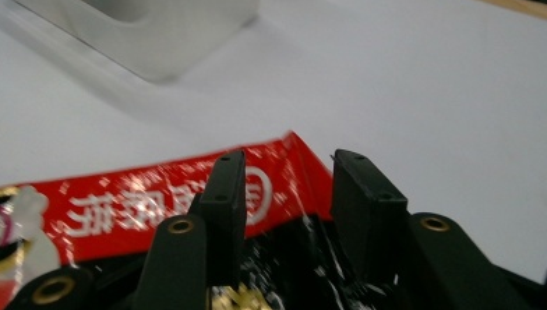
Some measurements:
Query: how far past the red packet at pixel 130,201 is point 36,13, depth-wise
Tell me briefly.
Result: Point 36,13 is 4.9 inches farther back.
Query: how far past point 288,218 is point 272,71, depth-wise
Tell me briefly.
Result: Point 272,71 is 3.8 inches farther back.
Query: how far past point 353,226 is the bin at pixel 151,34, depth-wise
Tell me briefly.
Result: The bin at pixel 151,34 is 3.7 inches farther back.
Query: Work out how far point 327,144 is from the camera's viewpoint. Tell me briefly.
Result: Roughly 7.7 inches from the viewpoint.
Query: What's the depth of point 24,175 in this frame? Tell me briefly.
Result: 6.7 inches, roughly.
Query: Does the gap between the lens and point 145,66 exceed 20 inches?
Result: Nope
